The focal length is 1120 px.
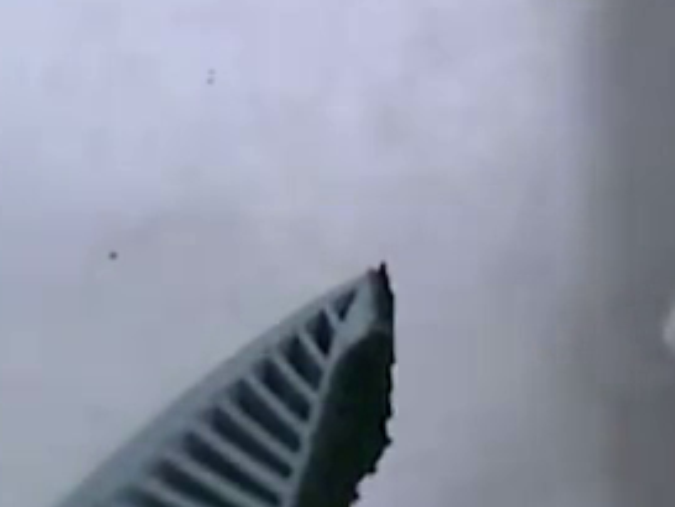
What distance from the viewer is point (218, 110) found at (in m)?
0.17

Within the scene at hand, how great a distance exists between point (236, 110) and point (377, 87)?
21 millimetres

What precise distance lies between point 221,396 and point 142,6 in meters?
0.08

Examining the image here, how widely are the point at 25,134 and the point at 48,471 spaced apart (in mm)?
49

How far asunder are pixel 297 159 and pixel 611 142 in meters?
0.05

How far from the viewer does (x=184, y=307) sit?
6.69 inches

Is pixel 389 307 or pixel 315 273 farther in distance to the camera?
pixel 315 273

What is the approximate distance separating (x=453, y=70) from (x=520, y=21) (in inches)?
0.49

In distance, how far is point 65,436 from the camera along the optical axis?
0.566 feet

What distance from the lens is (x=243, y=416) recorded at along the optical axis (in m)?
0.11

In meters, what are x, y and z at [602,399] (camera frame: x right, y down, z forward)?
(0.039, 0.022, 0.167)

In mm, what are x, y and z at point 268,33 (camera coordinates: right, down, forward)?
(-10, -33, 166)

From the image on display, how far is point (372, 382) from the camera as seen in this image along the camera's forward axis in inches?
4.82

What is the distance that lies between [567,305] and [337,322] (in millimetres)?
55

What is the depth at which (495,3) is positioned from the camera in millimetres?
164

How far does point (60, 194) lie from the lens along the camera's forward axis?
0.558 feet

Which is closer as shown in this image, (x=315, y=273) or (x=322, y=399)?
(x=322, y=399)

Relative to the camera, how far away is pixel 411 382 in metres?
0.17

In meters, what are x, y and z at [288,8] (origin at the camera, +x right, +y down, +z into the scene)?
(-0.008, -0.036, 0.166)

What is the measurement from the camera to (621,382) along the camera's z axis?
0.17 metres

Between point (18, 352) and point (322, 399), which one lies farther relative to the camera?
point (18, 352)
